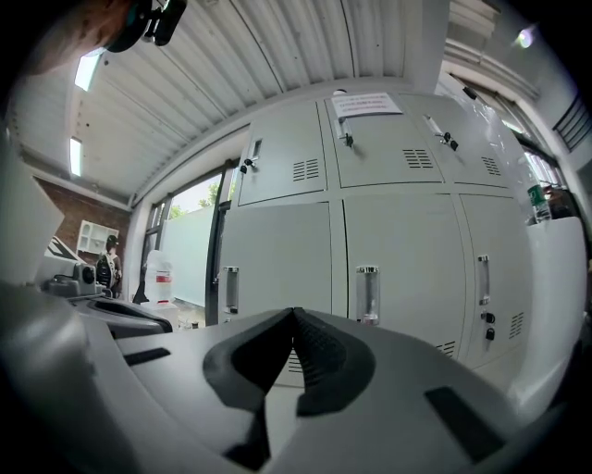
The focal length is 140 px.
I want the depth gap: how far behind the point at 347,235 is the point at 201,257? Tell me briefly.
Roughly 119.8 cm.
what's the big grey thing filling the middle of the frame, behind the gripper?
a bank of metal lockers
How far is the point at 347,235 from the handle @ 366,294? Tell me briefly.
Somewhere around 12.1 cm.
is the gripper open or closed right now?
closed, or nearly so; tips touching
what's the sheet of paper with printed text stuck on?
an upper locker door
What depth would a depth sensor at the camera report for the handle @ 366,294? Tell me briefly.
Roughly 23.4 cm from the viewpoint.
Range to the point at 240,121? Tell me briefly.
The camera is 117.9 cm from the point at 240,121.
